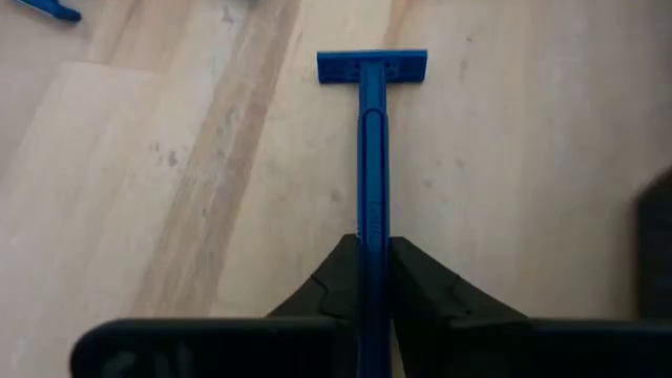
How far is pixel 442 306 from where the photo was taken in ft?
0.205

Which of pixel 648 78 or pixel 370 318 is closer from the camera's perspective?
pixel 370 318

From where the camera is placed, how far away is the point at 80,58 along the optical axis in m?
0.141

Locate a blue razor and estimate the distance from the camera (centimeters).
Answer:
(372,137), 11.3 centimeters

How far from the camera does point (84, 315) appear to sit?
10.9 cm

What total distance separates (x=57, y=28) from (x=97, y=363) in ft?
0.566

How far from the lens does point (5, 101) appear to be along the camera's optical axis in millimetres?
137

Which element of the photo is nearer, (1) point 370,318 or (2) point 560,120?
(1) point 370,318

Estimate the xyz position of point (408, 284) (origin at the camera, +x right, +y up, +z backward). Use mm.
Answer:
(15, -21, -76)

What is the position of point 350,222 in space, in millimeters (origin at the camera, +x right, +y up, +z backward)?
(3, -10, -113)

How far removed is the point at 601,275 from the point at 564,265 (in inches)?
0.42

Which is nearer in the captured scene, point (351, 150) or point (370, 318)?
point (370, 318)

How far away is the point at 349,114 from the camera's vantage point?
12.5cm

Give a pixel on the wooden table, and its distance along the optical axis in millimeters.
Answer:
(125,210), 119 millimeters

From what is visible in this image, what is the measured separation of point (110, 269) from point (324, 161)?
8.1 cm

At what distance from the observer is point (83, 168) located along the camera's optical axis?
12.5 centimetres

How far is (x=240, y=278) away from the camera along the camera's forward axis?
110mm

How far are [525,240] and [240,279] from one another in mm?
92

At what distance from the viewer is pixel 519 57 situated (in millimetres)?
127
